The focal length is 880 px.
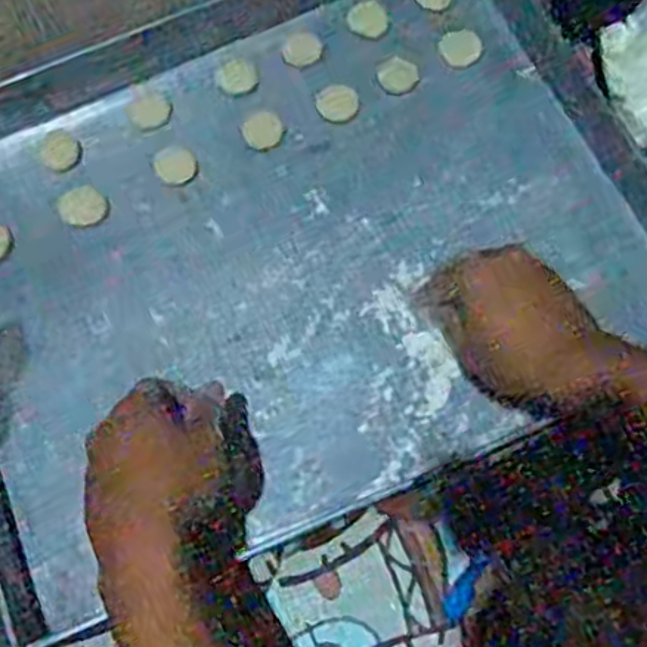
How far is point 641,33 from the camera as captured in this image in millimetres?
686

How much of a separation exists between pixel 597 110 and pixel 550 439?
0.267 metres

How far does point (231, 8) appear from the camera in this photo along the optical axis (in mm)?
794

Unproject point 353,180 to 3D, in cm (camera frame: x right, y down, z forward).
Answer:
(2.4, -11.2, 69.7)

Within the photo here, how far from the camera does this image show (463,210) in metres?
0.675

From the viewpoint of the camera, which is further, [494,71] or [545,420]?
[494,71]

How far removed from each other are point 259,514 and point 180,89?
35.9 cm

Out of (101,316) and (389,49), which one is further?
(389,49)

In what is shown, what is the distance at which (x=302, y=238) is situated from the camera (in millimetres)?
683

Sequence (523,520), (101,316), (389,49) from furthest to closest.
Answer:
(389,49)
(101,316)
(523,520)

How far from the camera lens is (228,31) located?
0.790m

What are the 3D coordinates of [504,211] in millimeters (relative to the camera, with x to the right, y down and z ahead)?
(138, -85, 671)

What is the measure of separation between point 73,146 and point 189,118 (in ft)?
0.319

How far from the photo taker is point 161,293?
2.192ft

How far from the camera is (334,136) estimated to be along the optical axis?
0.713 metres

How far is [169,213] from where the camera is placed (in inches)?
27.50

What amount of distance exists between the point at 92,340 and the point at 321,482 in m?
0.200

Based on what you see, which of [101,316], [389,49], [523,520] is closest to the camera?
[523,520]

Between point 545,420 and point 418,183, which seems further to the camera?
point 418,183

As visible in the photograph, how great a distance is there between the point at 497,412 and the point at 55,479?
305mm

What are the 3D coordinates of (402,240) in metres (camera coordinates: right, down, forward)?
(0.060, -0.063, 0.670)

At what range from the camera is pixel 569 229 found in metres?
0.659

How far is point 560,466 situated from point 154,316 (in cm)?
31.0
